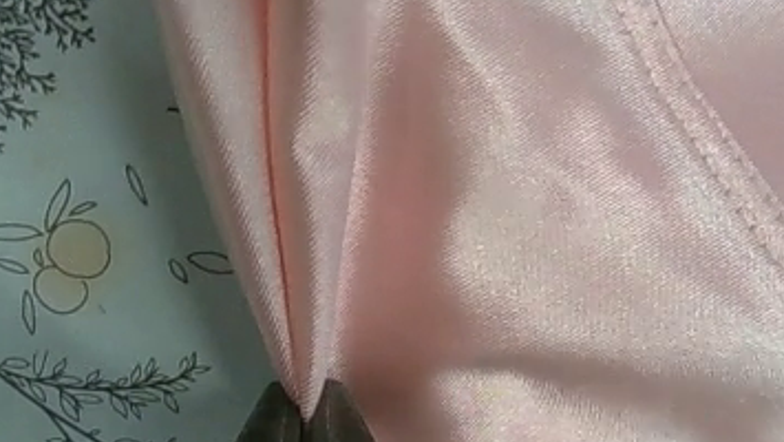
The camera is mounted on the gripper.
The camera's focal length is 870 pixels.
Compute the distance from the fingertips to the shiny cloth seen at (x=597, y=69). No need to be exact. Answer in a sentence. Measured at the fingertips, my distance to the shiny cloth is 7cm.
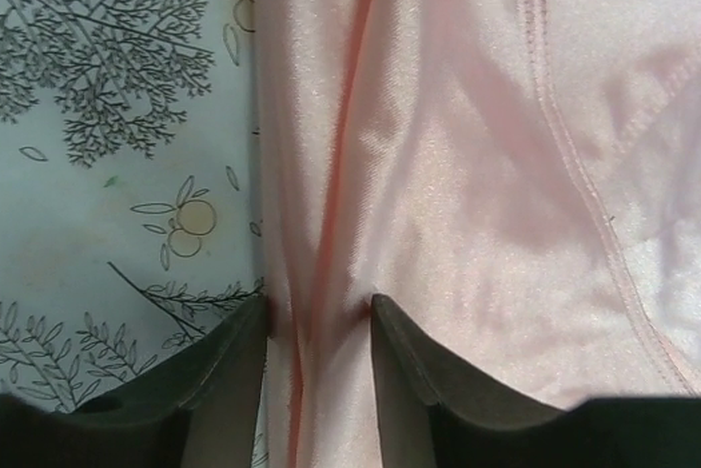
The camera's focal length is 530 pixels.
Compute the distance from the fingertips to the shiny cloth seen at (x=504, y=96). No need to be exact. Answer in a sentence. Measured at the fingertips, my distance to the shiny cloth is 8cm.
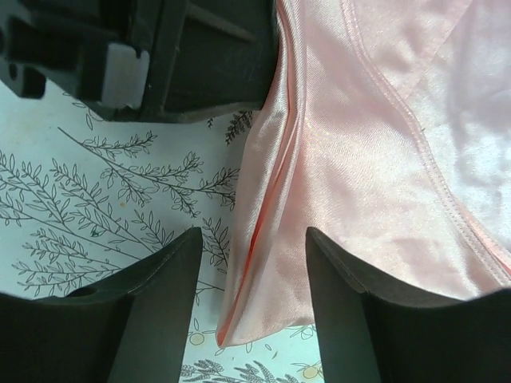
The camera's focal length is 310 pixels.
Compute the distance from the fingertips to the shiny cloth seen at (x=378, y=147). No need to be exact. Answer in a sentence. Measured at the fingertips, my distance to the shiny cloth is 9cm.
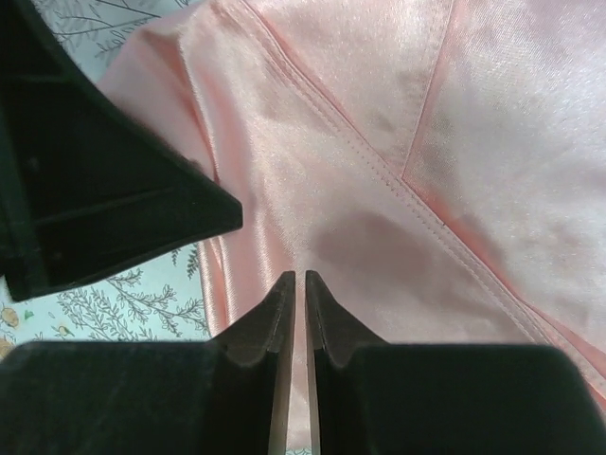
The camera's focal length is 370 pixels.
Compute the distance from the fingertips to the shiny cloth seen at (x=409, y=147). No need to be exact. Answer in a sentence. Measured at the fingertips, my distance to the shiny cloth is 7cm.
